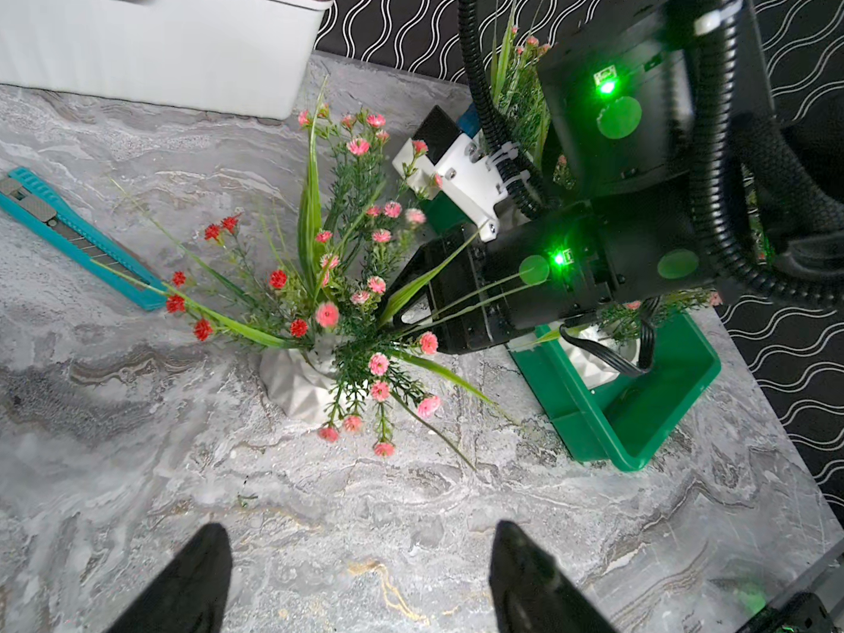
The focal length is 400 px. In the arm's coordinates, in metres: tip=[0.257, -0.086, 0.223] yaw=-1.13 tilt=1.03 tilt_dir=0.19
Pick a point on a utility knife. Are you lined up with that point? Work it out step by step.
Utility knife: pixel (73, 233)
Going straight down, the gripper lands at: (241, 557)
Error right in the image ≈ -0.156 m
Error up in the image ≈ 0.203 m
Image right, in the arm's axes = (cos(yaw), sin(yaw)) = (cos(-1.13), sin(-1.13)) = (0.427, -0.904)
Image up, in the arm's axes = (-sin(yaw), cos(yaw)) = (0.904, 0.427)
Move = error right × image right + error up × image up = -0.156 × (0.427, -0.904) + 0.203 × (0.904, 0.427) = (0.117, 0.228) m
Goal = tip + move = (0.257, -0.086) + (0.117, 0.228) = (0.374, 0.142) m
Length of the move = √(0.117² + 0.228²) = 0.256 m
Lined up (within 0.02 m)? 0.256 ≥ 0.02, so no
